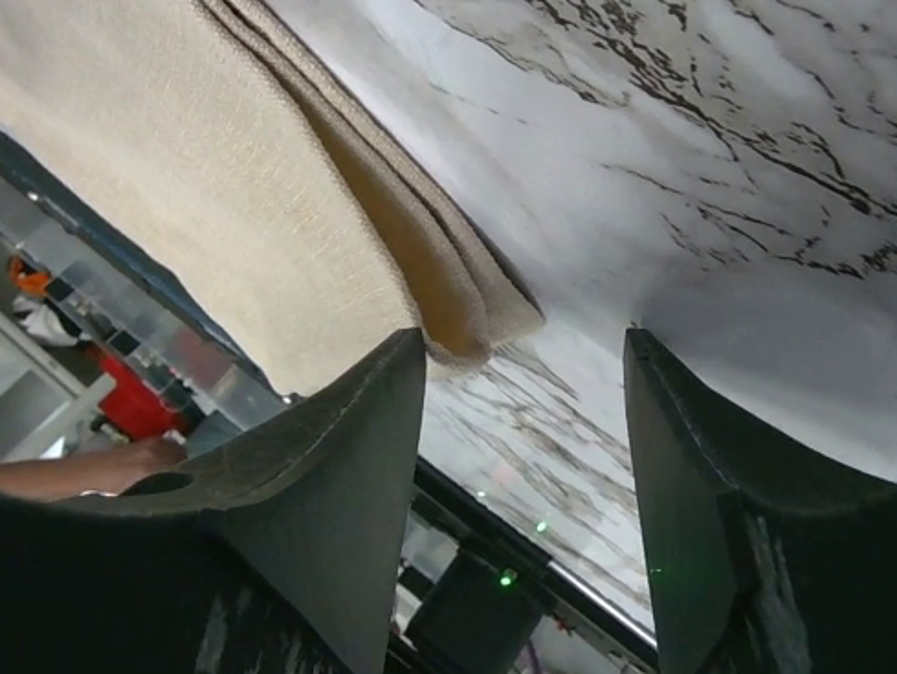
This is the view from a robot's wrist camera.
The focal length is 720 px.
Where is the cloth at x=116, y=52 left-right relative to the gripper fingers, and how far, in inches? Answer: left: 4.6
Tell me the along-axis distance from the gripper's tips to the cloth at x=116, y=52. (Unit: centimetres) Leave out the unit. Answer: 9.3
